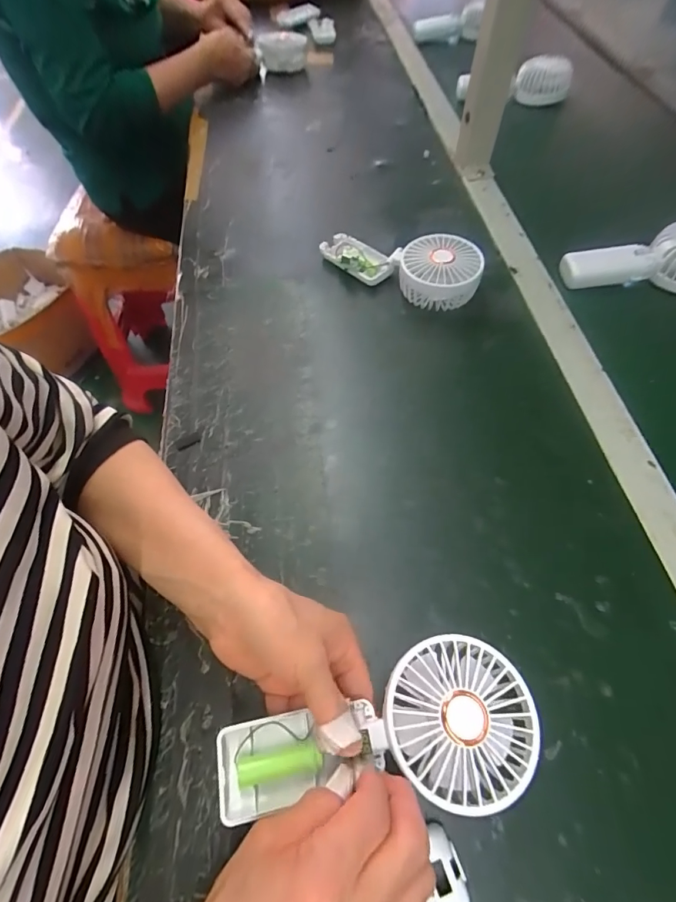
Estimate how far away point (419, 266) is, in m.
0.455
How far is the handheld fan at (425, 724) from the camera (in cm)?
24.2
